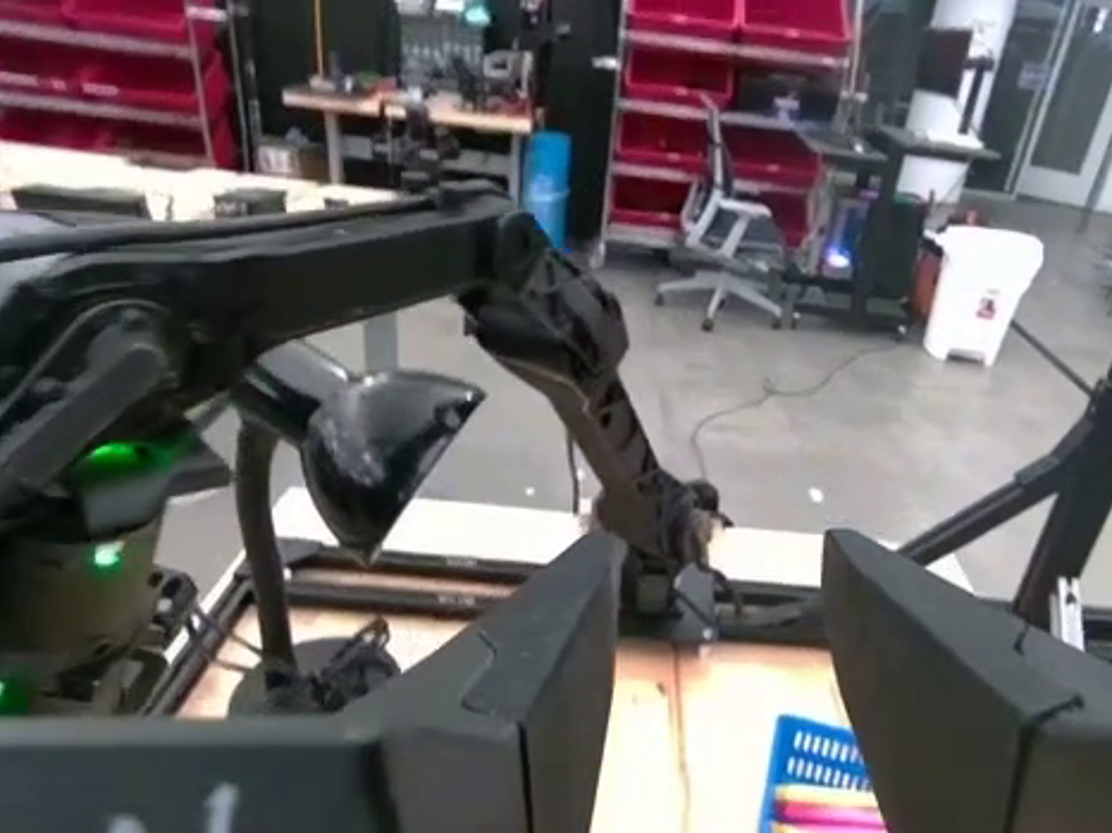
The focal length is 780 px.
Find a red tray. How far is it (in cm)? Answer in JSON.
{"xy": [674, 75], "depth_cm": 392.0}
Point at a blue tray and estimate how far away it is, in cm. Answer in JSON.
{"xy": [817, 760], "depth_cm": 57.9}
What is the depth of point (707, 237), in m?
3.793
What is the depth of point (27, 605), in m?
0.231
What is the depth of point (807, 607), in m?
0.719
